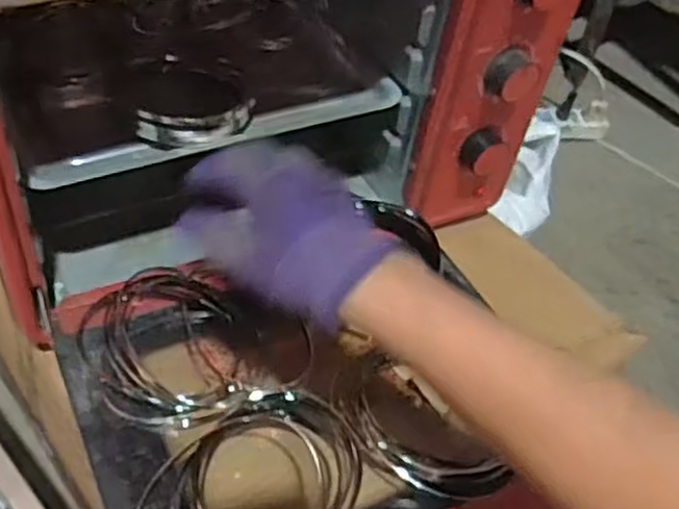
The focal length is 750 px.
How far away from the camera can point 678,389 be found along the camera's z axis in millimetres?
1031

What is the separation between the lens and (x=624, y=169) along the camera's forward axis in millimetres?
1346

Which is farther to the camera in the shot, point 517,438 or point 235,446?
point 235,446

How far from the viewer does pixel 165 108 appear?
587 mm

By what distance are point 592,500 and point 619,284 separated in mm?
941

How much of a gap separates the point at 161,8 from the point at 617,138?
3.325ft

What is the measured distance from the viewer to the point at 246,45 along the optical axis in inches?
25.81

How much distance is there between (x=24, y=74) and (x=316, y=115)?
0.241m

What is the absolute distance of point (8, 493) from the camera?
24.28 inches

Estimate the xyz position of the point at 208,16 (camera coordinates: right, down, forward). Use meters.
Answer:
(-0.118, -0.213, 0.663)

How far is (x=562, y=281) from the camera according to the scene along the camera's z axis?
2.256 feet

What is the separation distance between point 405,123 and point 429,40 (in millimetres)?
78

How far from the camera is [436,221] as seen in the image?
0.677 m

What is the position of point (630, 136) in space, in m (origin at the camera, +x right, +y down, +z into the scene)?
(0.516, -0.211, 1.402)

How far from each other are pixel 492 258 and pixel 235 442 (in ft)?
0.998

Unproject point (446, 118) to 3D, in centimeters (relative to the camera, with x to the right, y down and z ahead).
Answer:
(8.2, -10.7, 60.2)

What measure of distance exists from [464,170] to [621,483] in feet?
1.193

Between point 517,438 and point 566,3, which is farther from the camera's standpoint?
point 566,3

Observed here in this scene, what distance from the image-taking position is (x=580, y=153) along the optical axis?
1361mm

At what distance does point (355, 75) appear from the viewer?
0.646 metres
